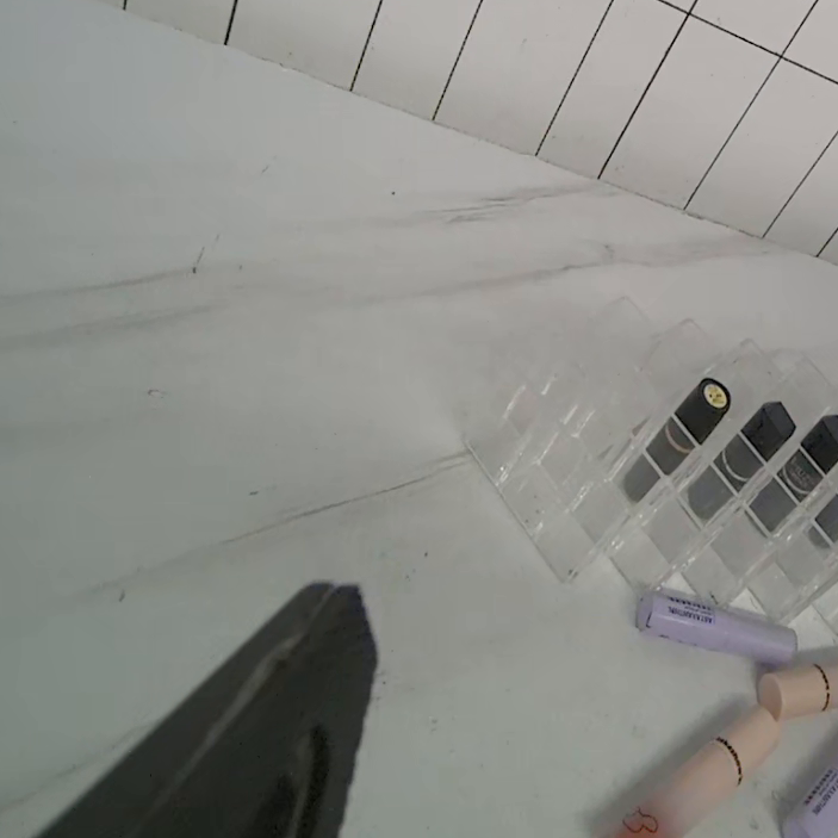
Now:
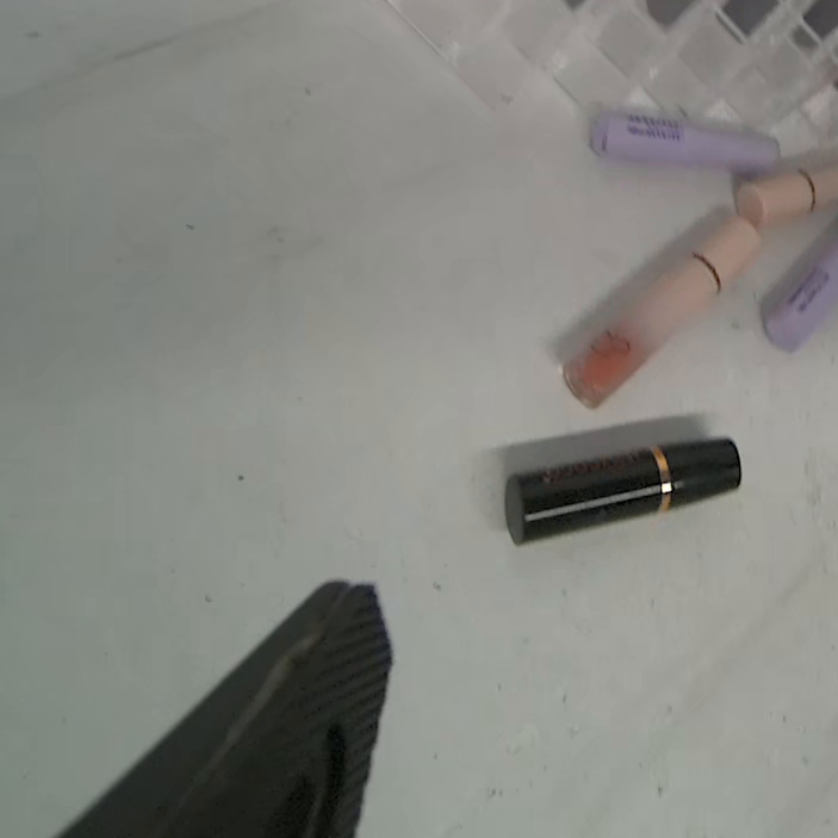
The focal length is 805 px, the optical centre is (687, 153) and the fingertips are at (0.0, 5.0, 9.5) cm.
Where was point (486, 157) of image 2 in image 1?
[551, 625]
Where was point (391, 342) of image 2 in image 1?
[452, 795]
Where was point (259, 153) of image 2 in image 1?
[382, 603]
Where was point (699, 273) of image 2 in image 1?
[723, 760]
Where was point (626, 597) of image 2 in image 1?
out of view
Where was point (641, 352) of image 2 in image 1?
[668, 836]
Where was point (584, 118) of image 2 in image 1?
[633, 596]
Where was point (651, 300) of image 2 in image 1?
[679, 783]
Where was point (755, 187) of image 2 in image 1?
[775, 678]
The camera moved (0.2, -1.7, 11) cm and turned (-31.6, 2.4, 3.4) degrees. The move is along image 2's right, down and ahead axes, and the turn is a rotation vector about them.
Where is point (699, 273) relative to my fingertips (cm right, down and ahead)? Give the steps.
Same point in image 1: (723, 760)
Lens distortion: small, but non-square pixels can throw off triangulation
Estimated depth ~ 30.3 cm
Right of the camera ~ 0.4 cm
Down from the camera ~ 4.3 cm
Offset = (right, down, depth) - fingertips = (0.4, 4.3, 30.3) - (0.0, 5.0, 9.5) = (0.4, -0.7, 20.8) cm
Between the fingers? no
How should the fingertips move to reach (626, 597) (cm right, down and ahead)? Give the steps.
Same point in image 1: out of view, so can't triangulate
Estimated depth ~ 26.4 cm
Right of the camera ~ -2.0 cm
Down from the camera ~ 13.7 cm
Offset = (right, down, depth) - fingertips = (-2.0, 13.7, 26.4) - (0.0, 5.0, 9.5) = (-2.0, 8.7, 16.9) cm
Between the fingers? no
